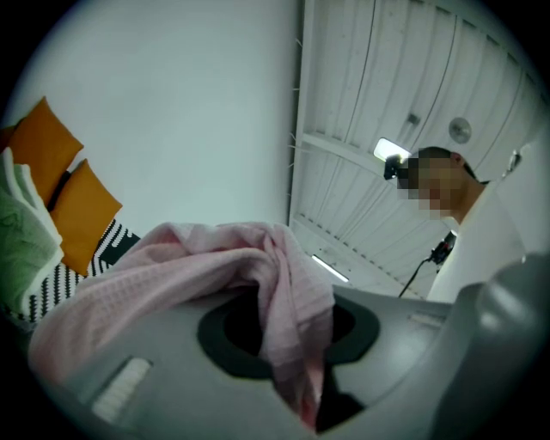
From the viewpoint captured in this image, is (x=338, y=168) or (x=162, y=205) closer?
(x=162, y=205)

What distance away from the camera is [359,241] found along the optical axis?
2.423m

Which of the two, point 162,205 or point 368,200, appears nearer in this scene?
point 162,205

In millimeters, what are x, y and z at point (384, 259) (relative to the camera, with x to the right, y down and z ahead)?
(2190, 853, 2216)

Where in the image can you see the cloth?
(215,266)

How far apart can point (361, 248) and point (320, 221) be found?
109.8 cm

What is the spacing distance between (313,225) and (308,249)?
1.459 m

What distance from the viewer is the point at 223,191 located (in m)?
1.384

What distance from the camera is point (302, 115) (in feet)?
4.443

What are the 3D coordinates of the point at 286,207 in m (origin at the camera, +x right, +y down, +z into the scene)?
(0.171, -0.278, 3.083)

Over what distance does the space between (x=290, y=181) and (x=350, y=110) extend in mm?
1590

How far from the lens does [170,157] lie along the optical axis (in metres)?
0.757

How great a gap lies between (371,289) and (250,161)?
450.9cm

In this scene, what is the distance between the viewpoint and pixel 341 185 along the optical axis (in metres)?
1.911

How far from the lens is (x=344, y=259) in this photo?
3.141m

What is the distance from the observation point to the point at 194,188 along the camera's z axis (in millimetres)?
1072

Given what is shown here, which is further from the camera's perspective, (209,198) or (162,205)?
(209,198)

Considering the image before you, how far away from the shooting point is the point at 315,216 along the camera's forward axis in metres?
2.865
